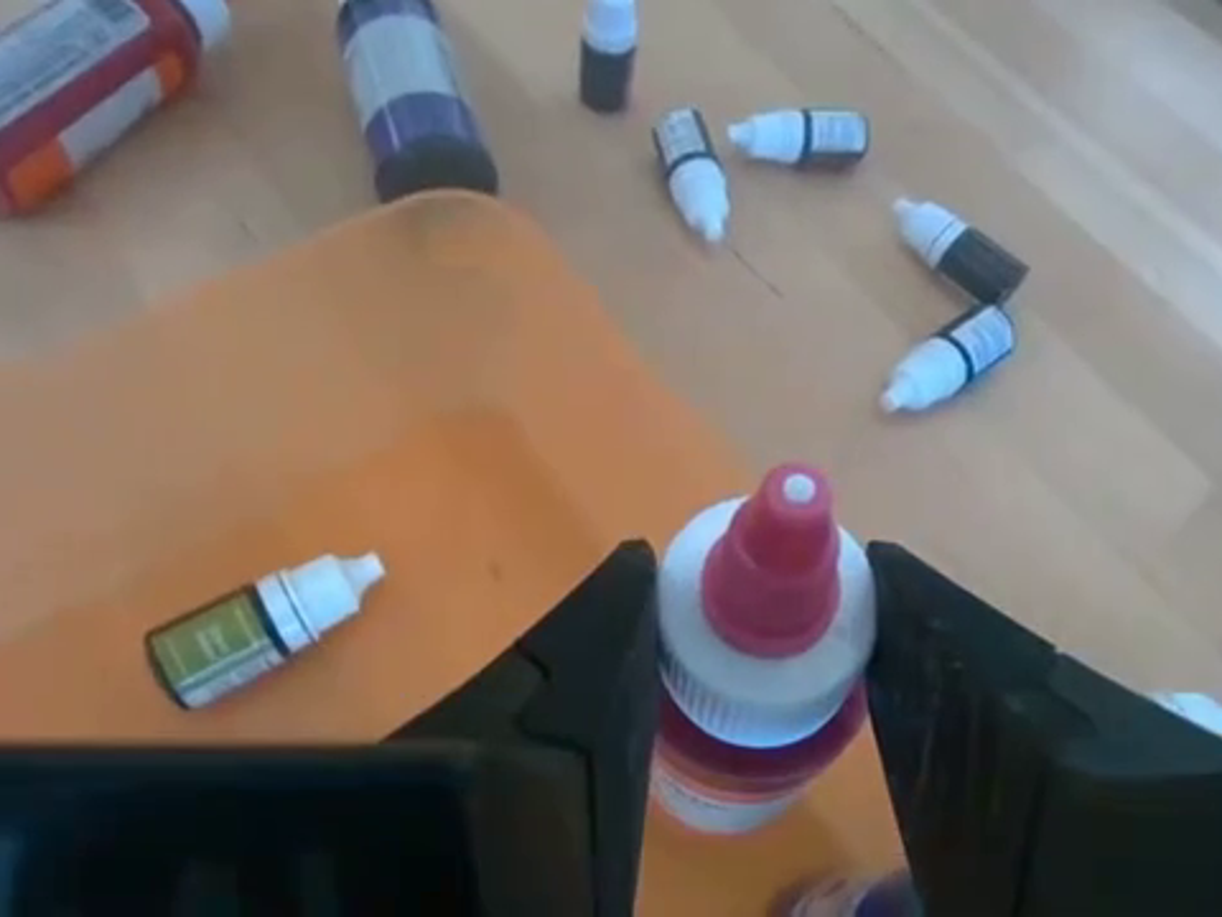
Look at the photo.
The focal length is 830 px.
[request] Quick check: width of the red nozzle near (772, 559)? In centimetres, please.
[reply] 1.4 cm.
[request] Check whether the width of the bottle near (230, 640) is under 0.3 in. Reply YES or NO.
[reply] NO.
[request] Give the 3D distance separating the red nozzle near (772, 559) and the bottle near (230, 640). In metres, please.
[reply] 0.141 m.
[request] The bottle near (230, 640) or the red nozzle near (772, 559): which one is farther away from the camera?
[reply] The bottle.
